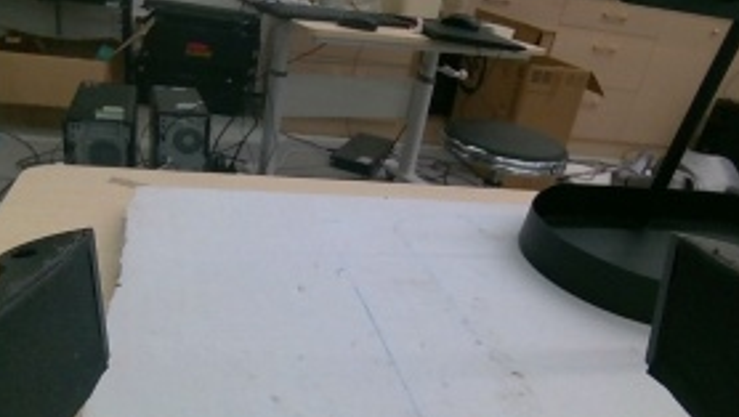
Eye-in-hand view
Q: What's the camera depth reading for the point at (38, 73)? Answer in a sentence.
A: The depth is 7.3 feet.
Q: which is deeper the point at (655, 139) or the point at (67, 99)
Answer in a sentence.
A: The more distant is the point at (655, 139).
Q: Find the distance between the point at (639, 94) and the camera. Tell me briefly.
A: 10.4 feet from the camera.
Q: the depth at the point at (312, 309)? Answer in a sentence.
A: The depth is 1.0 feet.
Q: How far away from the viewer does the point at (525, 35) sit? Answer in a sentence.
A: The point at (525, 35) sits about 9.3 feet away.
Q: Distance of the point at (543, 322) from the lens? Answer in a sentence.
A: The point at (543, 322) sits about 1.1 feet away.
